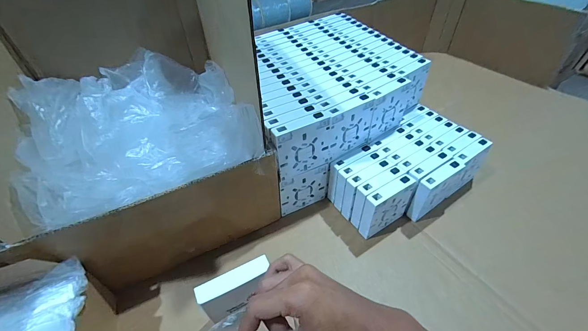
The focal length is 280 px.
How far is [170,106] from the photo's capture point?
48.5 cm

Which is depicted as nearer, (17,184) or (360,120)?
(17,184)

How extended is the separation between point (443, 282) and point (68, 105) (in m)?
0.571

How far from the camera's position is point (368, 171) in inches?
17.25

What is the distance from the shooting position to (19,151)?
0.343m

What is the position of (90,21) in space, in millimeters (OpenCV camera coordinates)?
(-320, -227, 446)

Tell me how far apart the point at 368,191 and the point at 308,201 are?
12.1 cm

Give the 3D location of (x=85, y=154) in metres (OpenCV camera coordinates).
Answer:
(-0.268, -0.015, 0.365)

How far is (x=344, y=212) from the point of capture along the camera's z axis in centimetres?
47.7

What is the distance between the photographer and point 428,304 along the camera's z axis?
0.386 m

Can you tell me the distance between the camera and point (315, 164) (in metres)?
0.442

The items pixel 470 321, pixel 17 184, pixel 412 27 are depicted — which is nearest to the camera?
pixel 17 184

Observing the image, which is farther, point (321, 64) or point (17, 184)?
point (321, 64)

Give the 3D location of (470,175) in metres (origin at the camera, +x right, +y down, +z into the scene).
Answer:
(0.313, 0.017, 0.503)

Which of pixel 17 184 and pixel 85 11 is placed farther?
pixel 85 11

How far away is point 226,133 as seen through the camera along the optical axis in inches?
15.78

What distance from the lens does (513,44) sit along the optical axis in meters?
0.918

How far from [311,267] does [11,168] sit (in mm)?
355

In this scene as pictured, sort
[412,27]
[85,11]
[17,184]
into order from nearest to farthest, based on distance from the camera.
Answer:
[17,184] < [85,11] < [412,27]

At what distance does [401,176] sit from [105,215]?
15.37 inches

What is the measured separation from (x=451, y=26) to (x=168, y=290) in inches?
39.66

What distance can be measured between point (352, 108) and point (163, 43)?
14.17 inches

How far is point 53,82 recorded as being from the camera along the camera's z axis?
1.224ft
